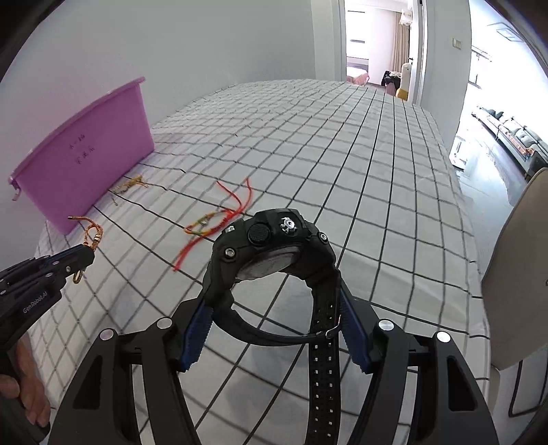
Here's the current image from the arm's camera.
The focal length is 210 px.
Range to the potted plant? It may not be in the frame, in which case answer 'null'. null
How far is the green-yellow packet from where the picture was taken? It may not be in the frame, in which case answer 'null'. null
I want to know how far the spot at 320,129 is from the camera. About 0.380m.
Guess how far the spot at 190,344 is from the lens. The depth is 0.071m.
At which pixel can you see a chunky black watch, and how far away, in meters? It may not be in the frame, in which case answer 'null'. 271,246, 0.092m
